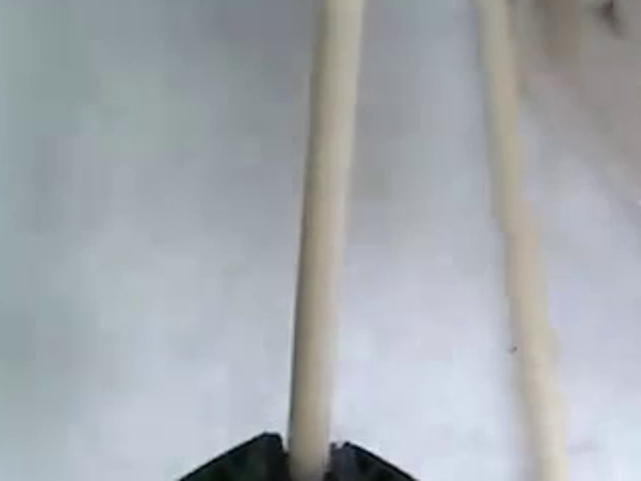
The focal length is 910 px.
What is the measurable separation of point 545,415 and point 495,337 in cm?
2.1

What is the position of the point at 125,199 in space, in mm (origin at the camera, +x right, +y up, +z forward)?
(-39, 8, 181)

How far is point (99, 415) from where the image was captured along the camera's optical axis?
18.0 cm

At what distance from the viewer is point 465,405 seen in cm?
19.2

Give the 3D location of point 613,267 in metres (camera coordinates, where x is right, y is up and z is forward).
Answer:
(0.063, -0.006, 0.196)

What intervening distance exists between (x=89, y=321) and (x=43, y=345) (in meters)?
0.01

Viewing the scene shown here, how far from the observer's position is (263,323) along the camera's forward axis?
18.5 centimetres

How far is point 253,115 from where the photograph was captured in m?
0.18

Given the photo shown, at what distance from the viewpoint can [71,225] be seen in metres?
0.18

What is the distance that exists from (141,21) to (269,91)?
28 millimetres

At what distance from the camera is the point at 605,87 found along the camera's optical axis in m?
0.18

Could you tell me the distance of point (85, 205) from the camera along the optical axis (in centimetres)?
18.0

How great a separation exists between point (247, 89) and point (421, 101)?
0.04m

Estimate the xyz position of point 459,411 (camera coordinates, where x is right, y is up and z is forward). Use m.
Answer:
(0.030, -0.037, 0.192)

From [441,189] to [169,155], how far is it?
56mm

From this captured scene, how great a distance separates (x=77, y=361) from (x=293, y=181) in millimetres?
57

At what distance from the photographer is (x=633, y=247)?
197 millimetres

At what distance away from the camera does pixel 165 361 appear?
18.2 centimetres
